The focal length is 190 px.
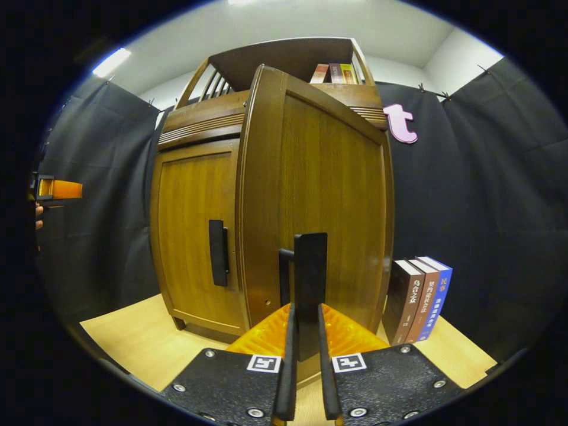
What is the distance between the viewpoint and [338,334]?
87 millimetres

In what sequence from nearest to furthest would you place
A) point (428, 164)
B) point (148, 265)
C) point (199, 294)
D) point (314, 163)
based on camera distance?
point (314, 163)
point (199, 294)
point (428, 164)
point (148, 265)

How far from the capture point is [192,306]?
0.432 m

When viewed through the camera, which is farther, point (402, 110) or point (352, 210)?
point (402, 110)

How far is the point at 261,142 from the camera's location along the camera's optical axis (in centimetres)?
16.6

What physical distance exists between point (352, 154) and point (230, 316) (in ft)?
1.612

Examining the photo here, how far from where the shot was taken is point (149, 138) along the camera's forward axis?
1040 mm

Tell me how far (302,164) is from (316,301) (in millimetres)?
157

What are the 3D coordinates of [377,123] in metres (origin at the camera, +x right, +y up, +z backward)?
(0.191, 0.218, -0.324)

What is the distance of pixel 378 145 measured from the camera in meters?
0.332

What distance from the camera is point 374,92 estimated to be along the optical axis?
0.330m

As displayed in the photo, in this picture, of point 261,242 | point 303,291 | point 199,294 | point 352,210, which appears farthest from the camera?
point 199,294

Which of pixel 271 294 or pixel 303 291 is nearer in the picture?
pixel 303 291

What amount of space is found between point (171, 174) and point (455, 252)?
4.330 feet

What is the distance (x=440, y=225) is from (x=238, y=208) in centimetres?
105.3

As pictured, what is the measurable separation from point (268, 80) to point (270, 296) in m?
0.261

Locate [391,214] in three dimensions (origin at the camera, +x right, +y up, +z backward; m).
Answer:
(0.220, -0.002, -0.346)

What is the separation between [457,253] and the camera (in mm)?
704

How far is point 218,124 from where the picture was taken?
1.297 ft

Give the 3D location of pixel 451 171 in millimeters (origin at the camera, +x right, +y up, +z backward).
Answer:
(924, 278, -732)

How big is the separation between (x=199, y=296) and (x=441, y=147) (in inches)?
53.23

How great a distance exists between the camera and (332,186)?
0.238 m

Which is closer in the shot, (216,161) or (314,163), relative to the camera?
(314,163)
